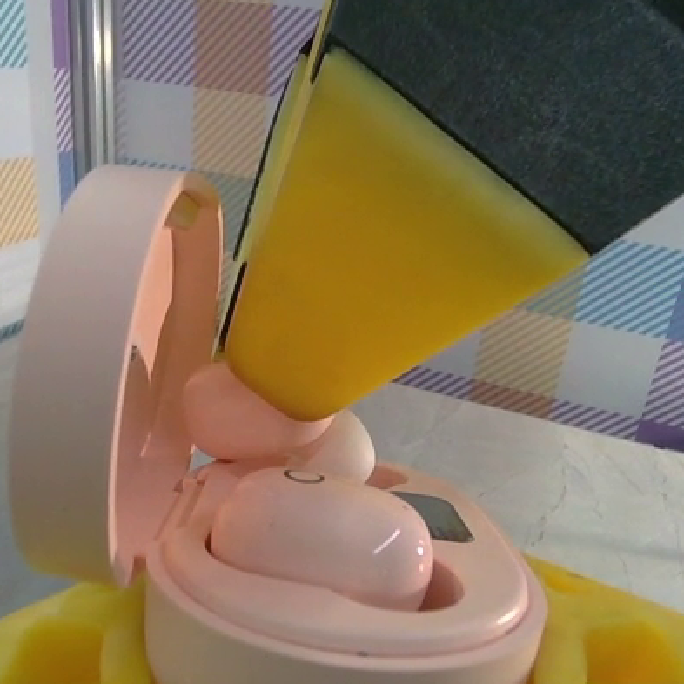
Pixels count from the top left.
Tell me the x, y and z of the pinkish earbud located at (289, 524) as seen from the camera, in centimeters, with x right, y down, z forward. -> (-0.4, 1.7, 6.4)
